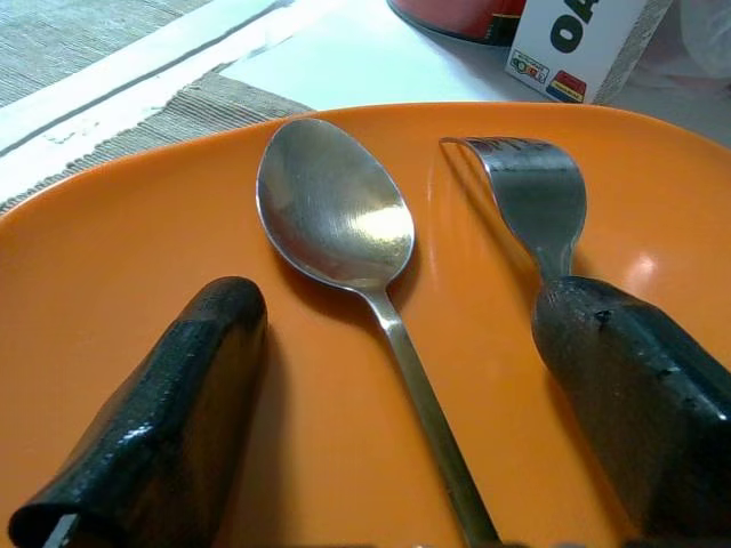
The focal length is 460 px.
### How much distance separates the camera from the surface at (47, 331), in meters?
about 0.093 m

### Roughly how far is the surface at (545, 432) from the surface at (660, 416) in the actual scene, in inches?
about 1.3 in

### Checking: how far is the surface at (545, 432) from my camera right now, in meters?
about 0.093 m

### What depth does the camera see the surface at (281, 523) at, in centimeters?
about 7.8 cm

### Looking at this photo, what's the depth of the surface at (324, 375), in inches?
about 3.8 in

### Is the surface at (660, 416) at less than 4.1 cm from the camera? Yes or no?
no

